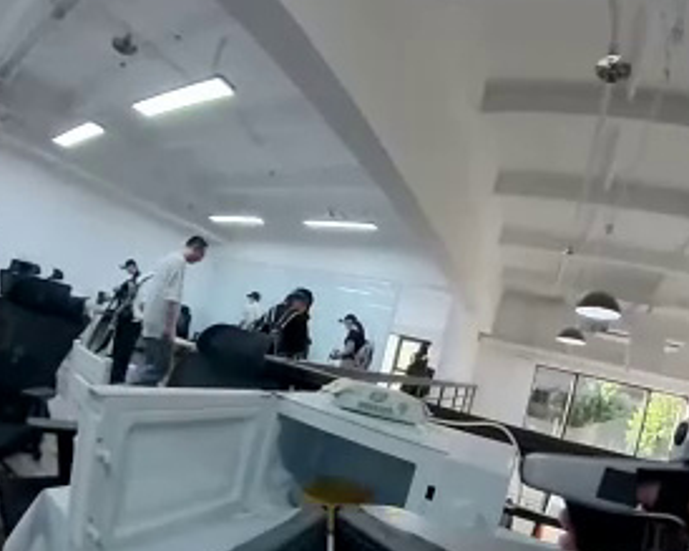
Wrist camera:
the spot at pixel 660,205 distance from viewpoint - 12.6 feet.
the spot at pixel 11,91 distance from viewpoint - 12.9 feet.
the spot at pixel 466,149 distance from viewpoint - 11.7 feet.
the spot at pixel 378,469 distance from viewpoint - 2.3 feet.
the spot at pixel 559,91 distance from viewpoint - 10.4 feet.
